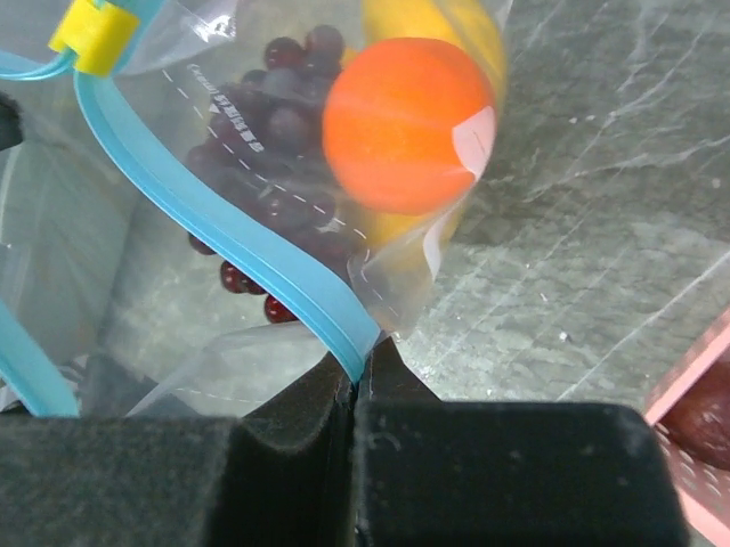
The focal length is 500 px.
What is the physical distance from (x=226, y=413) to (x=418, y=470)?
1.616 ft

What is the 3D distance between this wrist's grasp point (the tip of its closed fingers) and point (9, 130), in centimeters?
12.8

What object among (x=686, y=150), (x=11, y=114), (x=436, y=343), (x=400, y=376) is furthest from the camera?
(x=436, y=343)

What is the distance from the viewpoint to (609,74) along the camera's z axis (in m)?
0.308

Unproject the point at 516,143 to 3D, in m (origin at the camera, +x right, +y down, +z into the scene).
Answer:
(0.105, -0.091, 0.340)

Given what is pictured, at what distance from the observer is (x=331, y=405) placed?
84 mm

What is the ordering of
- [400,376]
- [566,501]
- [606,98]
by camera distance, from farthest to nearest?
[606,98]
[400,376]
[566,501]

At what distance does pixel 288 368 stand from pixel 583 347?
0.826 ft

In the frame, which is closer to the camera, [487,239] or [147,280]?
[487,239]

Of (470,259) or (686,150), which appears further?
(470,259)

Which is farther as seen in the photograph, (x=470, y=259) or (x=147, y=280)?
(x=147, y=280)

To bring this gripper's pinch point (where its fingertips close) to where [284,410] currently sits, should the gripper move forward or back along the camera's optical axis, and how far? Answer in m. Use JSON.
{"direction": "back", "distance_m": 0.068}

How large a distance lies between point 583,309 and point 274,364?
27.1 centimetres

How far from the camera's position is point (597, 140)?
1.031 ft

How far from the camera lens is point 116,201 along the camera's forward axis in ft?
1.647

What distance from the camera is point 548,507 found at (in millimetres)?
29

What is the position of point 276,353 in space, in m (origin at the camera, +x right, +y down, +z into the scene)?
(-0.080, 0.073, 0.455)

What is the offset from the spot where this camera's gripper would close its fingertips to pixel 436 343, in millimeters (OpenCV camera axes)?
(54, 36, 229)

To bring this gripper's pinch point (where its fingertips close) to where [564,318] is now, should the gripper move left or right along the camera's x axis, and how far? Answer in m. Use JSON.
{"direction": "right", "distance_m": 0.135}

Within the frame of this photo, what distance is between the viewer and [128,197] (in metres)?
0.515

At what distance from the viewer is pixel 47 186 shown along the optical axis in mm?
425

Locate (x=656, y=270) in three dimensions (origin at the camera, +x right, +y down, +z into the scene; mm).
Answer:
(183, -2, 302)

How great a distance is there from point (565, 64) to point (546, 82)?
0.016 m

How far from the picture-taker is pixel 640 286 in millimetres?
307

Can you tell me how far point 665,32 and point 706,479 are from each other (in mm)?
261

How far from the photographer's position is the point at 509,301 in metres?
0.349

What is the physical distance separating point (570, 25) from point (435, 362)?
25.4 centimetres
